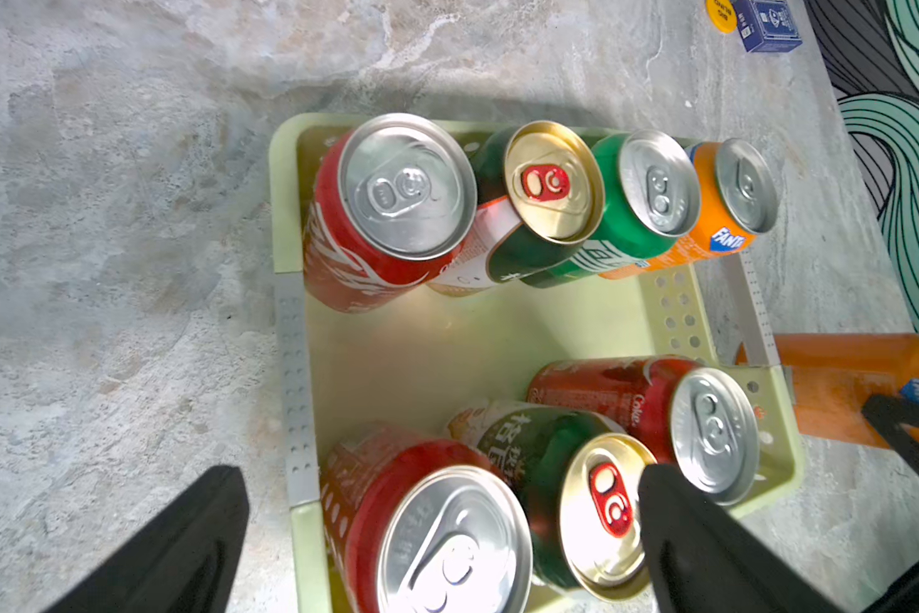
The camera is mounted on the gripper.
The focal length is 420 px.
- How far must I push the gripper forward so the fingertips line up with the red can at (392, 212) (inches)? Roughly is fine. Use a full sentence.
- The along-axis distance from the fingertips to the red can at (392, 212) works out to 3 inches.
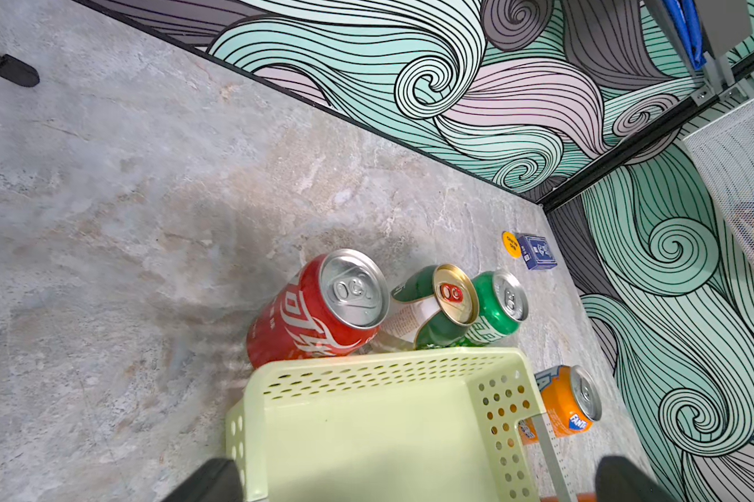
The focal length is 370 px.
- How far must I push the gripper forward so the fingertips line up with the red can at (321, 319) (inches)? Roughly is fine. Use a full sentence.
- The along-axis distance from the fingertips to the red can at (321, 319) works out to 5 inches.
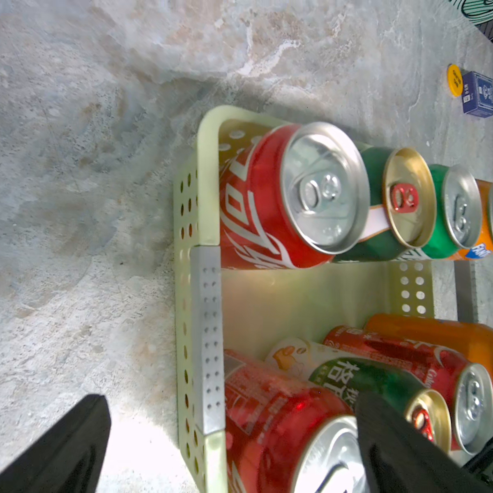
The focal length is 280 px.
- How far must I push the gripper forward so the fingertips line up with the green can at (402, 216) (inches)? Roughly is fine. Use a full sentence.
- The along-axis distance from the fingertips to the green can at (402, 216) works out to 3 inches.
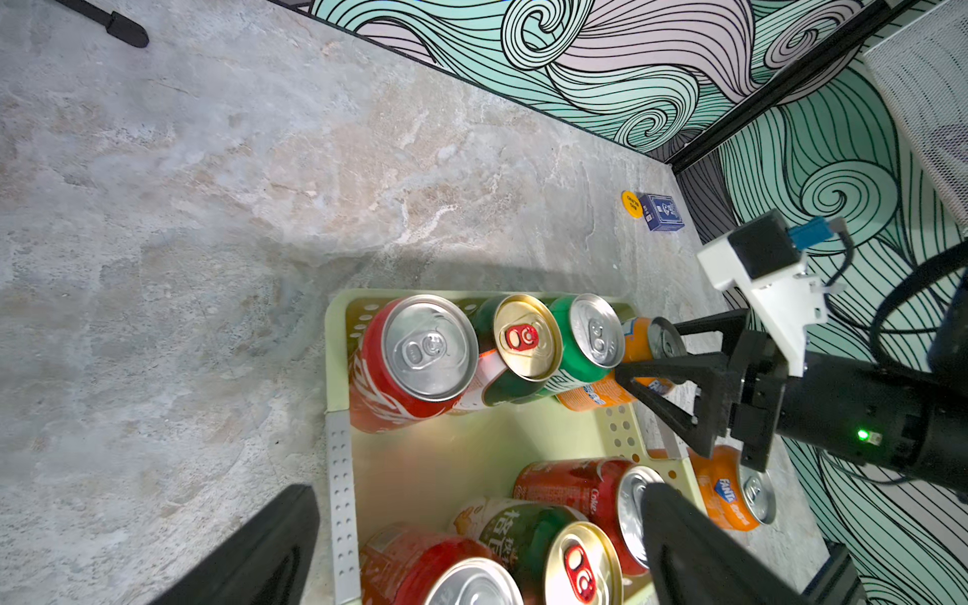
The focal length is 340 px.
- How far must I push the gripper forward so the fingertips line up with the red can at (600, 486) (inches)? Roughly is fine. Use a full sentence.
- The along-axis distance from the fingertips to the red can at (600, 486) works out to 3 inches.
